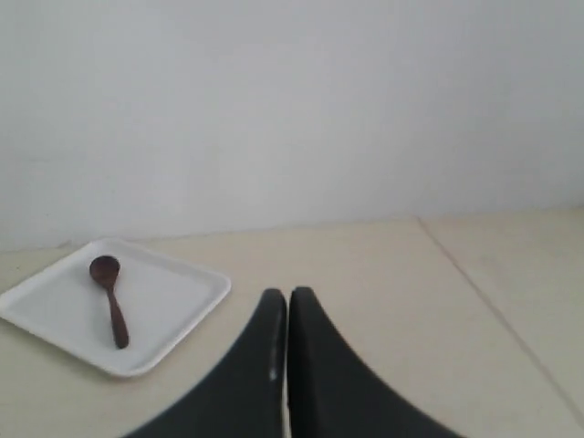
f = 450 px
**Which sits in front relative to the camera, point x=46, y=338 or point x=476, y=109?**
Point x=46, y=338

**Estimate, in the real 3D scene, the distance from point x=46, y=338 to point x=338, y=96. Round it. Spell it out.**
Forty-nine centimetres

**Is it more than 50 centimetres from the camera to point x=338, y=96?**
Yes

**Estimate depth: point x=133, y=156. Round it. Spell it out.**
Sixty-seven centimetres

